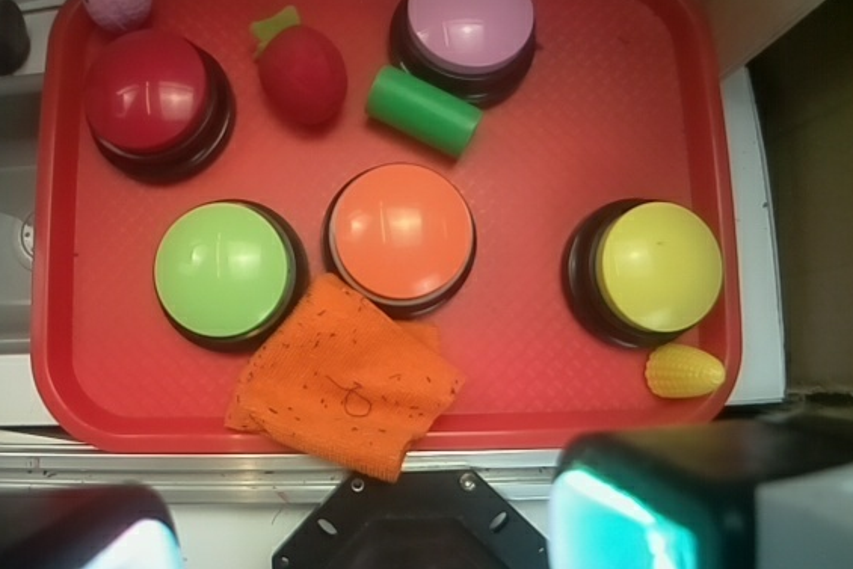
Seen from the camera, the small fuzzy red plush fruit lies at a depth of 26 centimeters.
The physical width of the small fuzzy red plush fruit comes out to 5 centimeters.
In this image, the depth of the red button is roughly 26 centimeters.
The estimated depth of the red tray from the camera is 30 centimeters.
